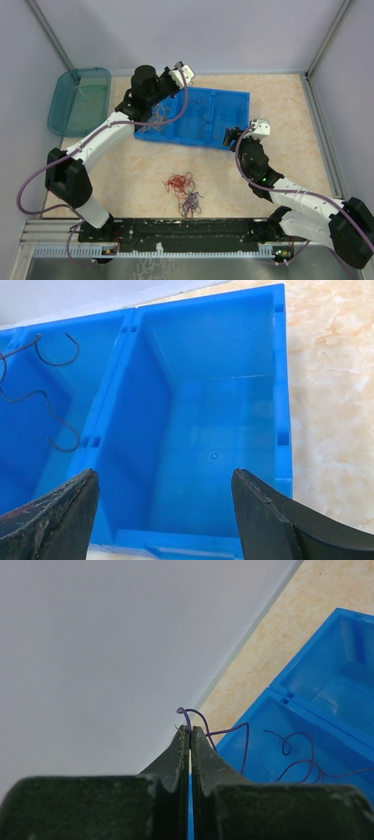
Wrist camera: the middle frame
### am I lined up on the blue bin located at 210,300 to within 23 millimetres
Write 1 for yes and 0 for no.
0

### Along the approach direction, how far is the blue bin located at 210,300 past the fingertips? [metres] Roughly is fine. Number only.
0.22

